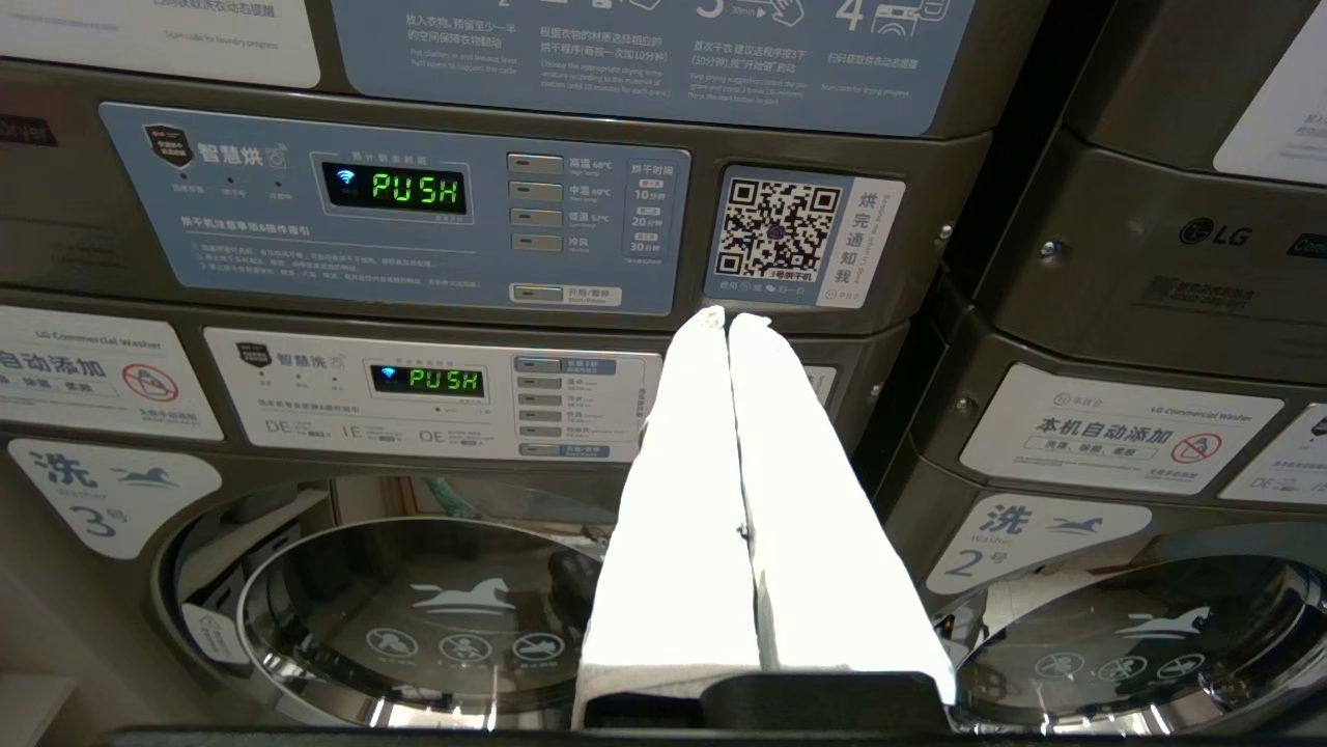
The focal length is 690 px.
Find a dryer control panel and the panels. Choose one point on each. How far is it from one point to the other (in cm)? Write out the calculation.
Dryer control panel: pixel (394, 206), depth ≈ 35.5 cm
Panels: pixel (471, 249), depth ≈ 37.3 cm
Offset across the image ≈ 4.0 cm
Depth offset = 37.3 - 35.5 = 1.8 cm
Distance = √(offset across the image² + depth offset²) = √(4.0² + 1.8²) = 4.4 cm
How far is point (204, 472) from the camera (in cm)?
50.3
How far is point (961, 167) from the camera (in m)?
0.379
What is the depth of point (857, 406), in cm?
50.4
